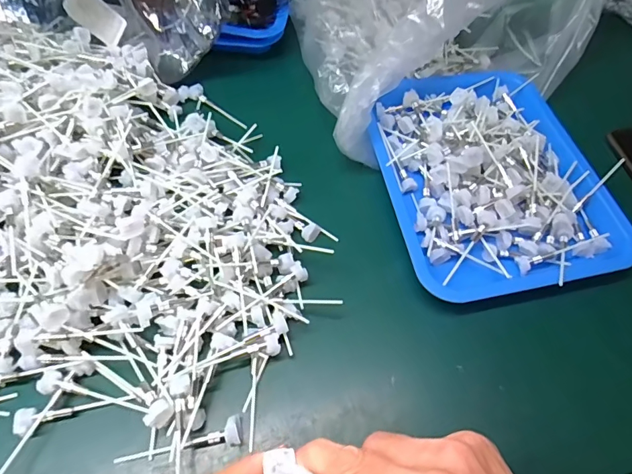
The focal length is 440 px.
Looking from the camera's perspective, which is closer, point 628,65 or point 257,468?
point 257,468

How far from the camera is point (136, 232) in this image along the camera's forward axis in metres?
0.384

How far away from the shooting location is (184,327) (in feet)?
1.200

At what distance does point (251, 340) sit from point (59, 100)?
315mm

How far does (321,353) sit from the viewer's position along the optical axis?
377 mm

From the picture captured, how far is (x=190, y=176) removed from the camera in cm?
43.6

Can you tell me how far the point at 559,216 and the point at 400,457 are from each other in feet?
0.975

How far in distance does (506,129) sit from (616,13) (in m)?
0.395

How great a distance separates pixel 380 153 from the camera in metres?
0.454

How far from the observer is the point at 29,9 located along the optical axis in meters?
0.589

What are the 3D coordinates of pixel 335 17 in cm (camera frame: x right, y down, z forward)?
(2.6, -29.2, 55.7)

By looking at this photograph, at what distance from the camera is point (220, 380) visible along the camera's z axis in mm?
376

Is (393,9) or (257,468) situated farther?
(393,9)

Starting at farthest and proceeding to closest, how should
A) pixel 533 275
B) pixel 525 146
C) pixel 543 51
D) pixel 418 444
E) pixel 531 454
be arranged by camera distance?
pixel 543 51
pixel 525 146
pixel 533 275
pixel 531 454
pixel 418 444

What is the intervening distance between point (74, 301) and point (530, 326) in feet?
1.244

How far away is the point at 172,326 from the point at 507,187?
325mm

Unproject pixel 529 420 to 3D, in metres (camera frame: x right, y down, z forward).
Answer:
(0.172, 0.147, 0.351)

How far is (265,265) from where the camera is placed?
1.325ft

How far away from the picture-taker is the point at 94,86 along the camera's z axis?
0.457 m

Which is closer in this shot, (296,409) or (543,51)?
(296,409)

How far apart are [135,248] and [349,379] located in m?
0.210

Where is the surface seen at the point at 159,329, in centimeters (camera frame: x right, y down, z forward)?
(-12.5, 7.3, 37.4)

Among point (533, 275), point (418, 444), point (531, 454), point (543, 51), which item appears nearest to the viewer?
point (418, 444)
